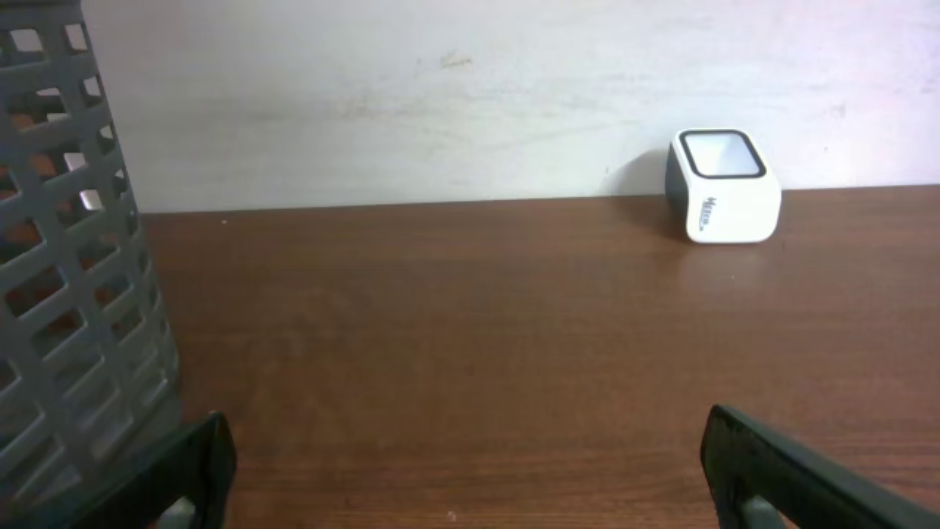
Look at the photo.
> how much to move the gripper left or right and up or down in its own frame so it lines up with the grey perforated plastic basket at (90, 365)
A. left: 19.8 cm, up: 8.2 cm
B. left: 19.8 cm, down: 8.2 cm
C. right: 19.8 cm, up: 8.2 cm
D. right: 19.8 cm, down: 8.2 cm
B
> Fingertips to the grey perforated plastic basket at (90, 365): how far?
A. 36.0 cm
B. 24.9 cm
B
